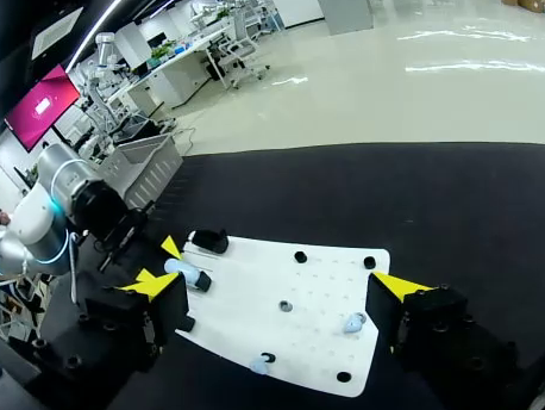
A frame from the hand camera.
Question: For this image, determine the depth of the spot at pixel (130, 147). In cm, please. Digits only.
Answer: 67

Question: Is the spot at pixel (413, 123) or the spot at pixel (223, 138) the nearer one?
Answer: spot at pixel (413, 123)

Question: Which one is closer up, the spot at pixel (438, 20) or the spot at pixel (390, 297)?
Answer: spot at pixel (390, 297)

Question: What distance separates the spot at pixel (358, 13) from the camera, in cm? Digits only.
Answer: 275

Question: Tell me the distance from the viewpoint to the spot at pixel (300, 78). In cm, please. Digits only.
Answer: 244

Question: Please estimate how far the spot at pixel (358, 13) lies from the spot at pixel (438, 20). In cm, please. Digits only.
Answer: 121

